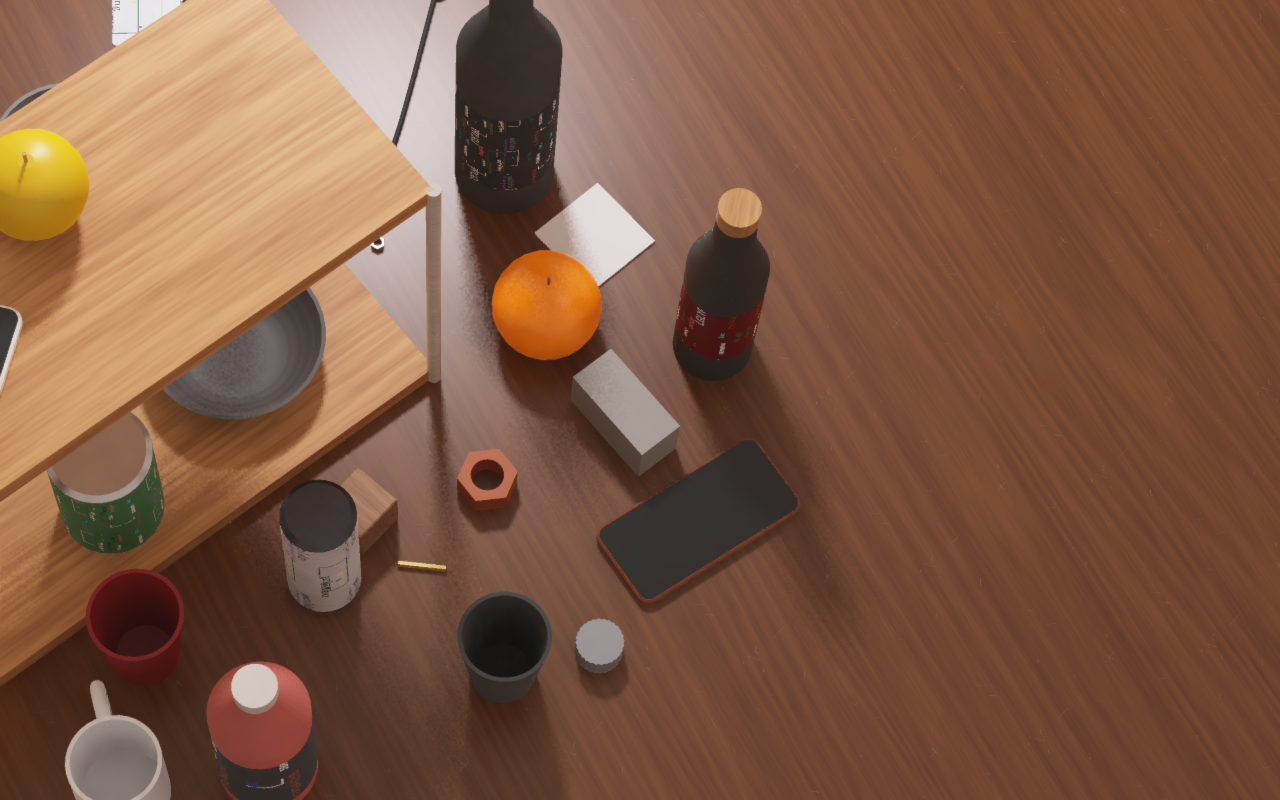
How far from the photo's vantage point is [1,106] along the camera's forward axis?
237.3 cm

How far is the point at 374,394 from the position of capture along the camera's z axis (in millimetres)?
2281

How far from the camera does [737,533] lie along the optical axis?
2265 mm

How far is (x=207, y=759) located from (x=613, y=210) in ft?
1.714

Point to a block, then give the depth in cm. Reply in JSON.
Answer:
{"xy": [624, 412], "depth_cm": 225.9}

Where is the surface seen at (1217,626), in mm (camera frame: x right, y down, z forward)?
(422, 166, 2268)

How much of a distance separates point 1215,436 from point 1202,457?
0.021m

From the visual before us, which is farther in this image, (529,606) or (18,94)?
(18,94)

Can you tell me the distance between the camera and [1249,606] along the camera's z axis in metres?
2.276

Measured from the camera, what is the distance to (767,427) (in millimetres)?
2308

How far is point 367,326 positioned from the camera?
230.2 centimetres

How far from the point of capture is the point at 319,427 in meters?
2.269

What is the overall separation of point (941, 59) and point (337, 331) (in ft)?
1.735

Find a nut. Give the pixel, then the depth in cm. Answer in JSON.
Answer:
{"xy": [485, 463], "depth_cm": 227.0}

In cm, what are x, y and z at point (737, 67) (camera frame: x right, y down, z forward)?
(7.6, -26.0, 242.5)

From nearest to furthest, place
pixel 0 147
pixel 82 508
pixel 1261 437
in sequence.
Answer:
pixel 0 147, pixel 82 508, pixel 1261 437

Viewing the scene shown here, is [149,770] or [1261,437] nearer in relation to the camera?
[149,770]

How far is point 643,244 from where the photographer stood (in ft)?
7.737

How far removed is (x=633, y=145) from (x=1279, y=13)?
0.534 meters
